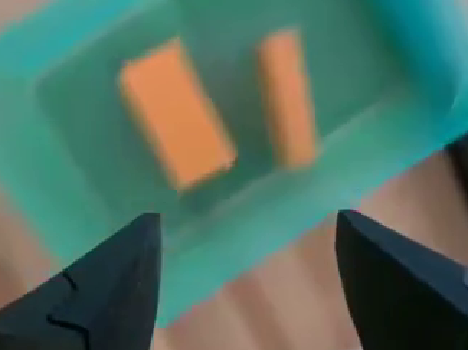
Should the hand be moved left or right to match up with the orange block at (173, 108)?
left
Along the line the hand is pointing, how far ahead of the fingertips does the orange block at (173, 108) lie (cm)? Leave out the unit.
10.6
